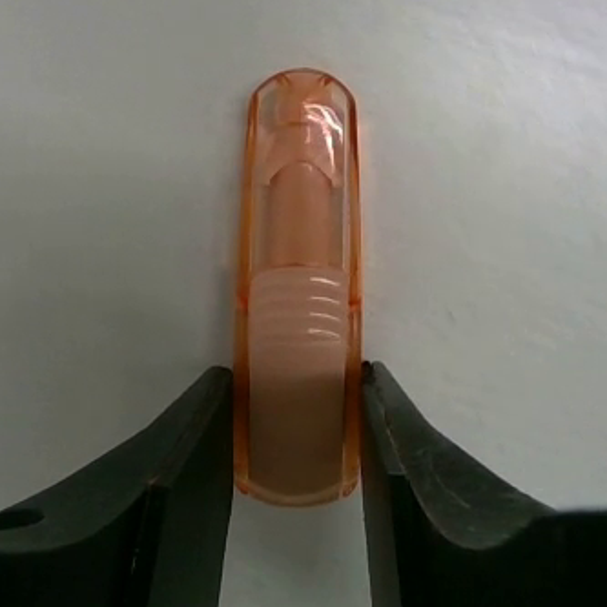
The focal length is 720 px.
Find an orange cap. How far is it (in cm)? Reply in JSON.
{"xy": [298, 290], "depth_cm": 13.6}
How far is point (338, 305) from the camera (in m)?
0.138
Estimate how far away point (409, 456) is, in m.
0.094
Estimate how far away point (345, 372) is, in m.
0.140
